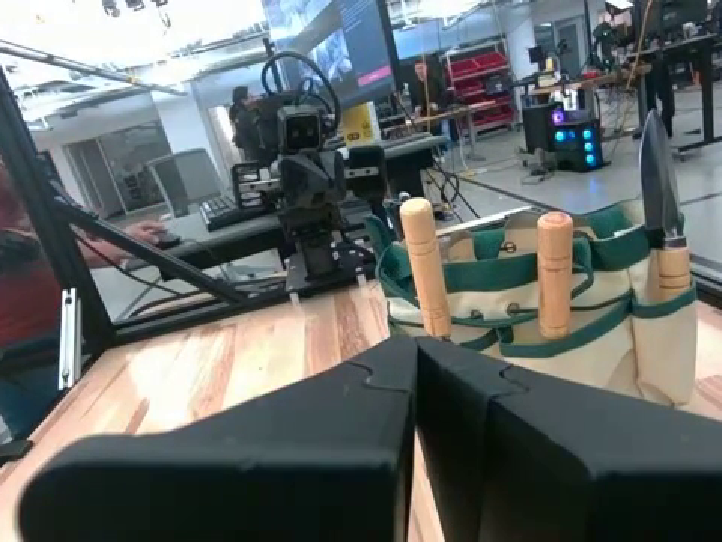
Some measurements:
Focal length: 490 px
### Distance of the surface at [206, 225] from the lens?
From where the picture was taken, the surface at [206, 225] is about 45 in away.

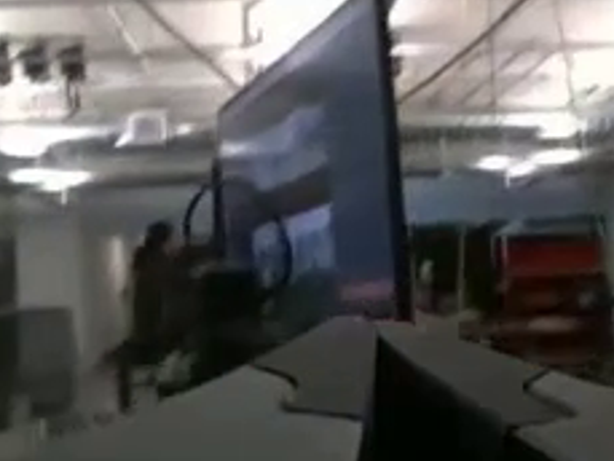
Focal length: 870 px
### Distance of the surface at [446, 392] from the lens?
From where the picture was taken, the surface at [446, 392] is about 3 in away.

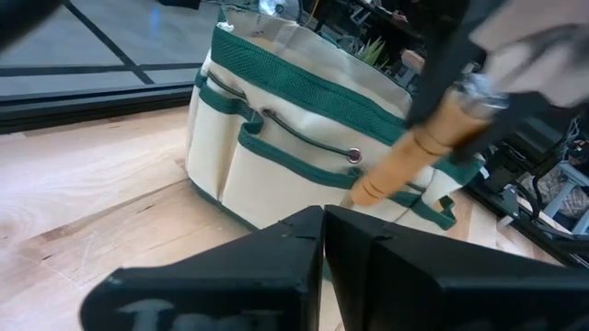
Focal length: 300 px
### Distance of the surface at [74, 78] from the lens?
From where the picture was taken, the surface at [74, 78] is about 61 in away.

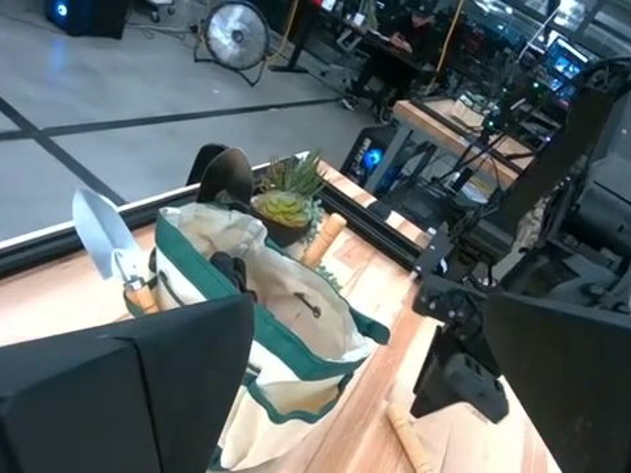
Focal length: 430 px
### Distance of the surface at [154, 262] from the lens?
From where the picture was taken, the surface at [154, 262] is about 14 in away.

